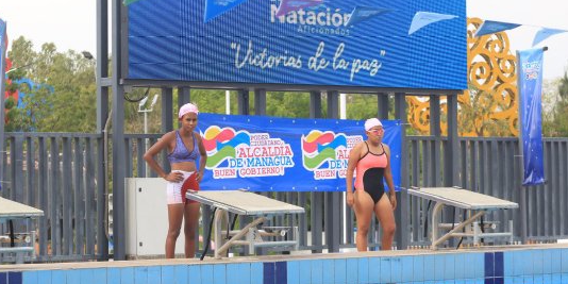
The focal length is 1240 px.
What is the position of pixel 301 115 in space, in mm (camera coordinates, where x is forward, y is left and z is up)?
(54452, -772, 1169)

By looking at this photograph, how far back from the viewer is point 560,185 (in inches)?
759

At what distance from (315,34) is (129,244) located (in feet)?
12.7

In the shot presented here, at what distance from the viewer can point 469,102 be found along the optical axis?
50521mm

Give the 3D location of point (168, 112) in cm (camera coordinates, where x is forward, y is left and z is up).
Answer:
(1555, 145, 37)

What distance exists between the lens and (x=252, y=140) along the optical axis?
621 inches

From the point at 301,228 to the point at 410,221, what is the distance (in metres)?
2.48

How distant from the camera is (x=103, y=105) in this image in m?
15.3

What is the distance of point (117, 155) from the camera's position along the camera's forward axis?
1493 cm

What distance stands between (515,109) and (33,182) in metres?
21.9

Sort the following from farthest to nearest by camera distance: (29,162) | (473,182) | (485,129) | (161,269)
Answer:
(485,129)
(473,182)
(29,162)
(161,269)

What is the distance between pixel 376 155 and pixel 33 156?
13.0 ft

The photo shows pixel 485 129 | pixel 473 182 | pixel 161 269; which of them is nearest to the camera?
pixel 161 269

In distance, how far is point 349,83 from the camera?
55.4 ft

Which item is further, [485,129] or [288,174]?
[485,129]

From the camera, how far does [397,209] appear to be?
1745 cm

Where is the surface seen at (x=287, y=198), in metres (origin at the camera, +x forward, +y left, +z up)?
(16.66, -0.05, -0.76)

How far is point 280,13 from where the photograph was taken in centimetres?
1630

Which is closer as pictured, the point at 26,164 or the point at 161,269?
the point at 161,269

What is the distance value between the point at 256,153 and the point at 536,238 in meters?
5.46

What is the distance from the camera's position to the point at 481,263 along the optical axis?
1383 centimetres

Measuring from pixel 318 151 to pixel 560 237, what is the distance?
4982 mm
